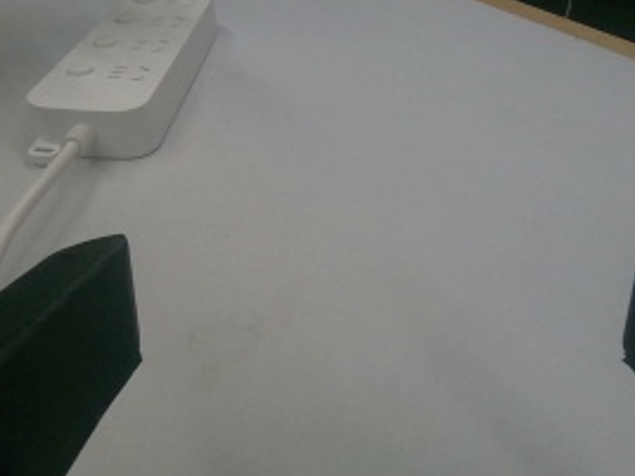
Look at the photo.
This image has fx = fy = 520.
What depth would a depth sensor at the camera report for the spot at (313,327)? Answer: Roughly 0.209 metres.
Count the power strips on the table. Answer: There is one power strip on the table.
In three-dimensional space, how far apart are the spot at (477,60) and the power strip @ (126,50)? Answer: Roughly 0.264 metres.
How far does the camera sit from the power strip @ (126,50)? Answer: Roughly 0.319 metres.
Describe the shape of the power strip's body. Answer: It is a long rectangular block with rounded corners.
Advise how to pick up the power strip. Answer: Grip its body, not the cord.
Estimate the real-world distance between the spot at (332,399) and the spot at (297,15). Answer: Roughly 0.375 metres.
